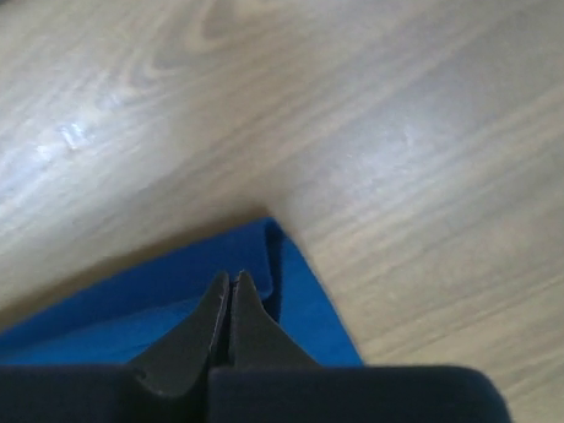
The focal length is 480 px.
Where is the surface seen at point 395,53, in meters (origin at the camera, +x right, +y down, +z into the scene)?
(0.042, -0.059, 0.182)

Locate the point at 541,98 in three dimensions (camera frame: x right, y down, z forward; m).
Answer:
(0.099, -0.043, 0.190)

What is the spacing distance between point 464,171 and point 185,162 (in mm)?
113

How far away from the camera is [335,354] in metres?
0.226

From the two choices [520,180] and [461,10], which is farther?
[520,180]

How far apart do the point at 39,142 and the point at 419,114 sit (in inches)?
5.94

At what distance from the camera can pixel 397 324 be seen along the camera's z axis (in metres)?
0.224

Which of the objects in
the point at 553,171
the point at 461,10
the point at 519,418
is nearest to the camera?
the point at 461,10

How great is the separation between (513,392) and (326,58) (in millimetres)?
186

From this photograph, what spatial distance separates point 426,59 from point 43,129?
150mm

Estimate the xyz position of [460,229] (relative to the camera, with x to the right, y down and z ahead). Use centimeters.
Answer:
(7.5, 0.8, 20.9)

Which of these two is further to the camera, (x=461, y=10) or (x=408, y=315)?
(x=408, y=315)

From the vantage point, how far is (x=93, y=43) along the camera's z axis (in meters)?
0.175

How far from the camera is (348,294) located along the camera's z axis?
21.8cm

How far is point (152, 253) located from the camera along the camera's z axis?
0.677 ft

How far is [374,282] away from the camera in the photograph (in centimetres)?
21.6

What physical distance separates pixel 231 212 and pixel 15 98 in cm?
9.6

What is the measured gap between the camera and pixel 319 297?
21.6 centimetres

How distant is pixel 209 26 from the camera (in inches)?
6.91

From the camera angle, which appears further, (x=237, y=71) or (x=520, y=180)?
(x=520, y=180)

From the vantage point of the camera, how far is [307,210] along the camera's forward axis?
0.202 m

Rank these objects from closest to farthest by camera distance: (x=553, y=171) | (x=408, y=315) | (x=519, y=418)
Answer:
(x=553, y=171), (x=408, y=315), (x=519, y=418)

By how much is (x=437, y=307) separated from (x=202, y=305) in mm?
141
